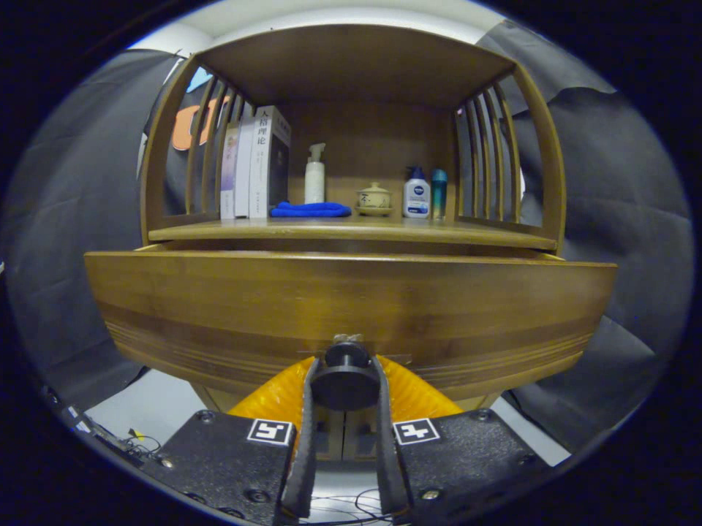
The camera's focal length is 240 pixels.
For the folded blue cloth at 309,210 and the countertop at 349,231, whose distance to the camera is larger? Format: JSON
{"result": "folded blue cloth"}

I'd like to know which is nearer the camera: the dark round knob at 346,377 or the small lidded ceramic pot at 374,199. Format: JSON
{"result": "dark round knob"}

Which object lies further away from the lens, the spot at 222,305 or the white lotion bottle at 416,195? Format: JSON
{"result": "white lotion bottle at 416,195"}

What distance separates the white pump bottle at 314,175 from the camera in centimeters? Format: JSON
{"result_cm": 49.6}

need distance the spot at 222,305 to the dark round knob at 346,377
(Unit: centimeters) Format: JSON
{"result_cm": 9.6}

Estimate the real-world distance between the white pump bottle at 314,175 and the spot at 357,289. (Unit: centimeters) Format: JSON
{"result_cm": 44.6}

